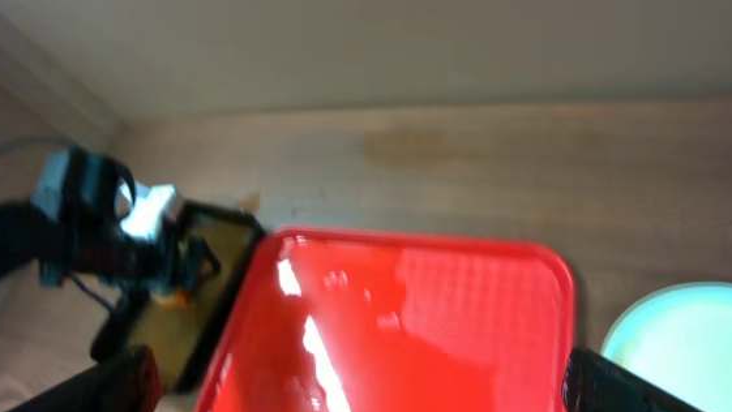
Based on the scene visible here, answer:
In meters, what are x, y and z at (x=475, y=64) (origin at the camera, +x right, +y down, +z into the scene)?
(0.145, -0.187, 0.563)

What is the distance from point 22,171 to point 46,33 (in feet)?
0.90

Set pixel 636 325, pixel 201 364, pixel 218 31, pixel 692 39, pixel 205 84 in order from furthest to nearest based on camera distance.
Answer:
pixel 205 84 > pixel 218 31 > pixel 201 364 > pixel 692 39 > pixel 636 325

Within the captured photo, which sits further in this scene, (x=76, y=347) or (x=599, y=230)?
(x=76, y=347)

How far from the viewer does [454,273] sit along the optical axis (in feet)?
1.61

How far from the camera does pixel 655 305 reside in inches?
15.09

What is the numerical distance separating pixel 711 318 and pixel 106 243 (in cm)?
58.3

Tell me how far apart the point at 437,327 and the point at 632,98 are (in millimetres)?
374

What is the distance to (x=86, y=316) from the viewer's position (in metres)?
0.68

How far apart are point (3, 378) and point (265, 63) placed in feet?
2.19

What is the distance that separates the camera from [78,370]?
0.62 m

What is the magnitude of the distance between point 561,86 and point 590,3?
0.12 m

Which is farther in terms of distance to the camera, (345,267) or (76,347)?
(76,347)

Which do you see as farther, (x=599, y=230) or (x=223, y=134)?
(x=223, y=134)

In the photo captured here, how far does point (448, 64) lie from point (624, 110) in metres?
0.23

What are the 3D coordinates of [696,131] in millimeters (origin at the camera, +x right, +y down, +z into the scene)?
(374, -85, 480)

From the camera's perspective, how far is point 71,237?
1.302 ft

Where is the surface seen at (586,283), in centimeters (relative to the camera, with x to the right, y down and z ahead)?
(22.8, 8.0, 43.8)

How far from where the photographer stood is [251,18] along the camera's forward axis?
59.8 cm

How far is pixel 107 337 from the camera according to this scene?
60.5 cm

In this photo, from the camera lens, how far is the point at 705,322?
1.236 feet

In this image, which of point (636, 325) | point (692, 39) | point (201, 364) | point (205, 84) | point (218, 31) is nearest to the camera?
point (636, 325)

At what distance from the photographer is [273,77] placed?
698 mm
